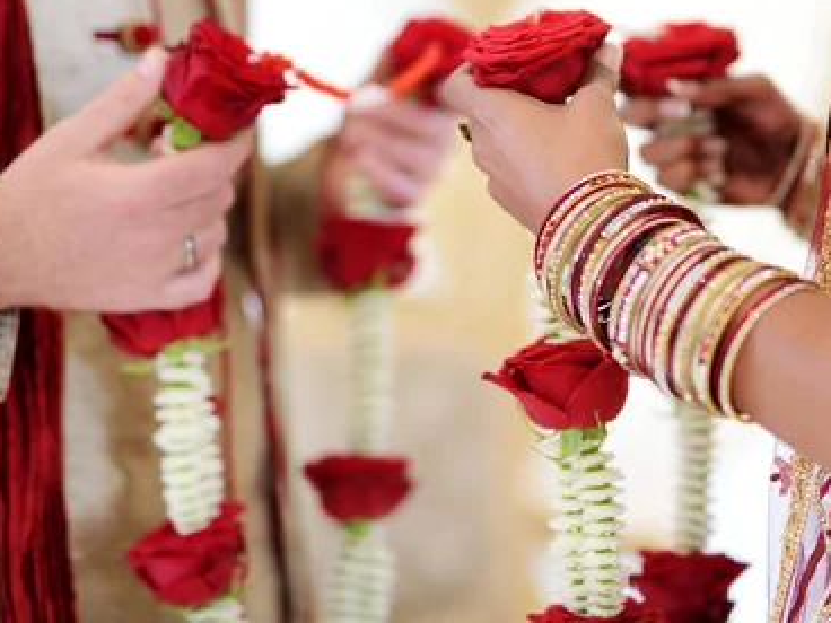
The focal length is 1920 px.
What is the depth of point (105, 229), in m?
0.933
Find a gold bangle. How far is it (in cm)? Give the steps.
Position in the image: (701, 321)
Edges: (671, 389), (735, 253)
Size in the image = √((735 - 671)² + (389 - 253)²) = 150 px
Physical size ≈ 5.9 cm
Distance = focal length × physical size / size in the image = 1920 × 5.9 / 150 = 75.5 cm
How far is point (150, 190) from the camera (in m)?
0.942
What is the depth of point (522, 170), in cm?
83.1
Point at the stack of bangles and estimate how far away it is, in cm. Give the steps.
Position in the image: (655, 287)
Edges: (554, 208), (748, 420)
Size in the image = √((748 - 554)² + (420 - 208)²) = 287 px
Physical size ≈ 11.6 cm
Distance = focal length × physical size / size in the image = 1920 × 11.6 / 287 = 77.6 cm
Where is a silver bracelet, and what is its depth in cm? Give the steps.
Position in the image: (795, 163)
Edges: (775, 206), (814, 123)
Size in the image = √((814 - 775)² + (206 - 123)²) = 92 px
Physical size ≈ 5.3 cm
Distance = focal length × physical size / size in the image = 1920 × 5.3 / 92 = 110.6 cm
